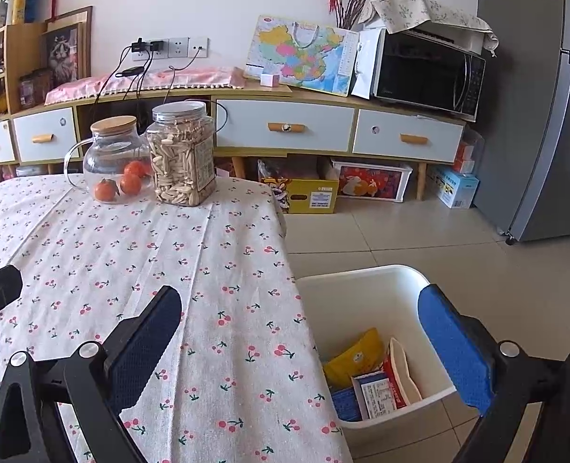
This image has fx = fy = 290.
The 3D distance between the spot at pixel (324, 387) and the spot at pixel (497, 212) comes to 118.6 cm.
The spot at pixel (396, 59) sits 77.8 cm from the camera.
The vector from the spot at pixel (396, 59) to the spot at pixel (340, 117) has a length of 28.2 cm.
